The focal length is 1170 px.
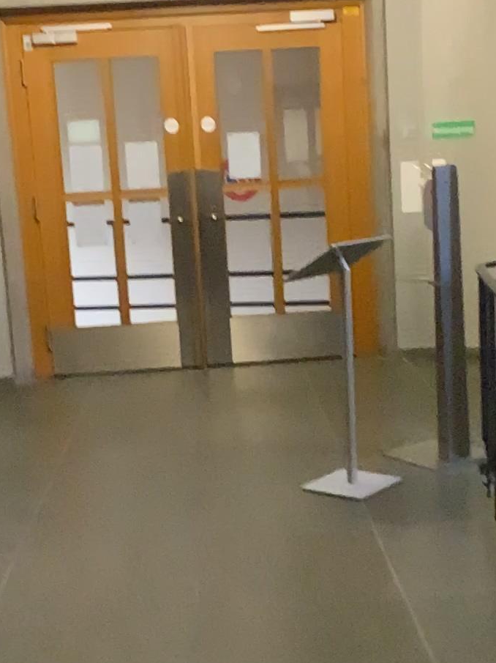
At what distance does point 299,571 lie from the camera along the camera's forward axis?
4.11 metres

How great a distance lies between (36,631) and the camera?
12.2 ft

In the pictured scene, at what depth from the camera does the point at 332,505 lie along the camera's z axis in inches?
190

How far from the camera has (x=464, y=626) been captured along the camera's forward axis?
11.7 ft

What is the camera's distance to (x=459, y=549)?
14.0 ft

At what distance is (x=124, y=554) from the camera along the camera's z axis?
14.3ft
